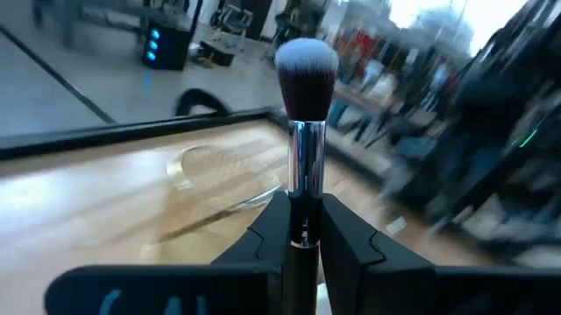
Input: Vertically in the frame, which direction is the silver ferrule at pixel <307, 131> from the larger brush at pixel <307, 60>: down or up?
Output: Down
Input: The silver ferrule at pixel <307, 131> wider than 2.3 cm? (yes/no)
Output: No
